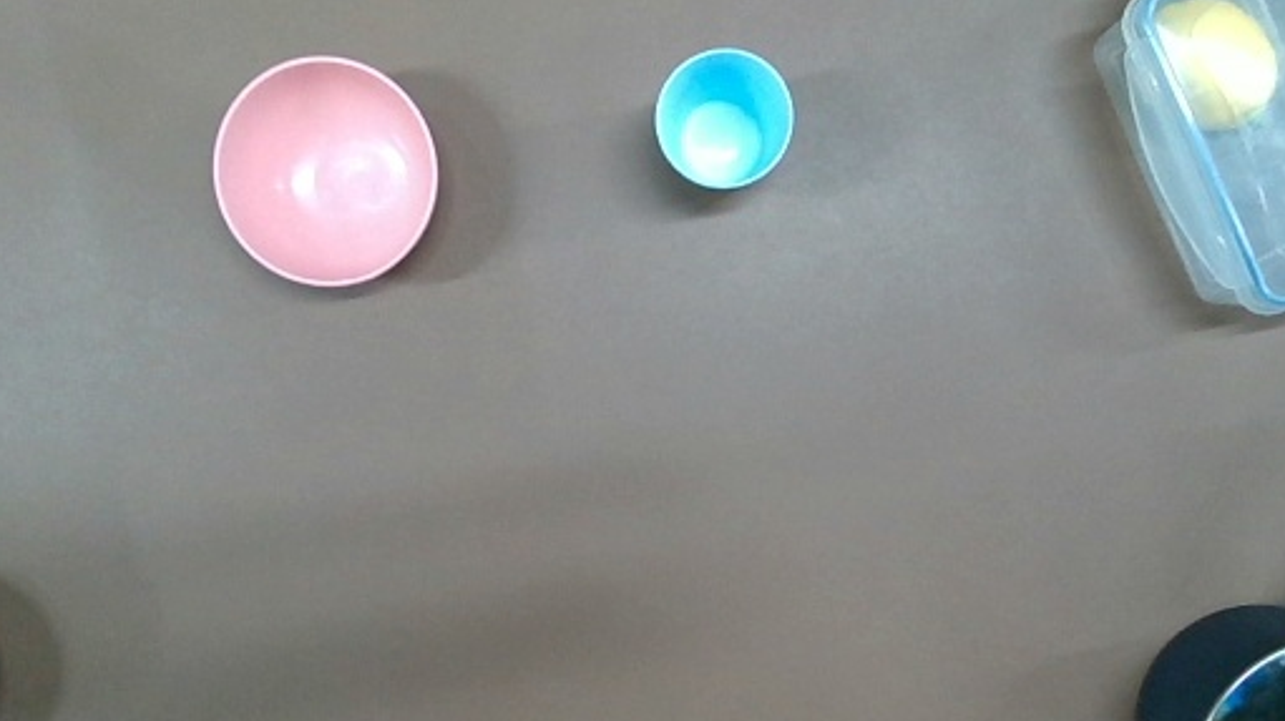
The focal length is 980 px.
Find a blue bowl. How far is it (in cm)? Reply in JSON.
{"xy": [725, 111], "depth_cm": 60.4}
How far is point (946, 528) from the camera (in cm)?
64.8
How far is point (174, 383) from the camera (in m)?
0.644
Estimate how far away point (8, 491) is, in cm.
65.4
